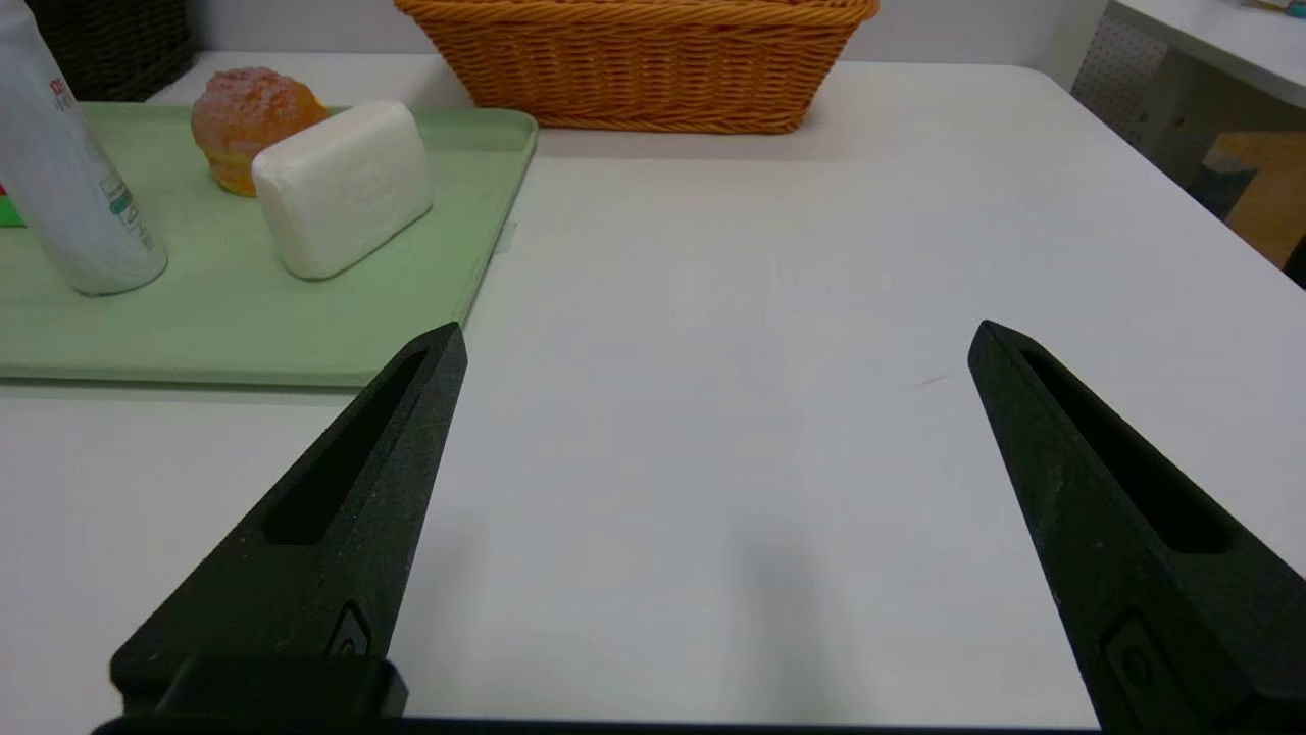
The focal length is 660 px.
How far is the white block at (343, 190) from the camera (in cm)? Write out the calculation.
Real size ≈ 8.5 cm
Edges: (269, 226), (424, 152)
Size in the image = √((424 - 269)² + (226 - 152)²) = 172 px
Depth = focal length × real size / size in the image = 660 × 8.5 / 172 = 32.6 cm
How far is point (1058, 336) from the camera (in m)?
0.296
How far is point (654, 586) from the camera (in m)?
0.204
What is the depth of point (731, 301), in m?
0.313
